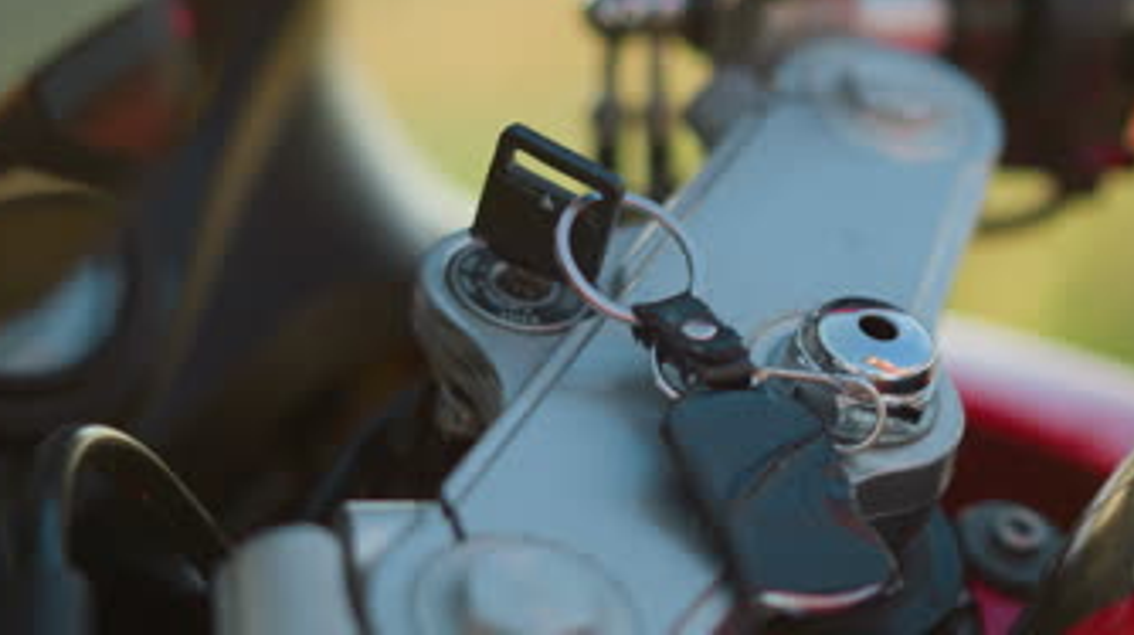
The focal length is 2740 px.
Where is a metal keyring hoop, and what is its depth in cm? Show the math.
Location: (592, 290)
Opposite edges: (555, 252), (697, 252)
Size in pixels = 697 - 555 = 142 px
Actual size: about 2.7 cm
Depth = focal length * actual size / size in pixels = 2740 * 2.7 / 142 = 52.1 cm
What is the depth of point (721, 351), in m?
0.506
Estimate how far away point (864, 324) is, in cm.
52.0
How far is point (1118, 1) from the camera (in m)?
0.742
